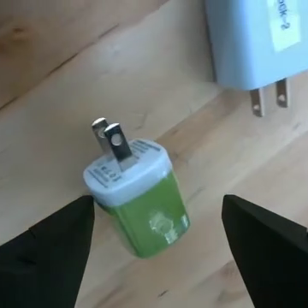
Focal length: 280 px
Prompt: the green charger at (139, 199), width
Response: 2.7 centimetres

Prompt: Determine the length of the green charger at (139, 199).
Response: 5.1 centimetres

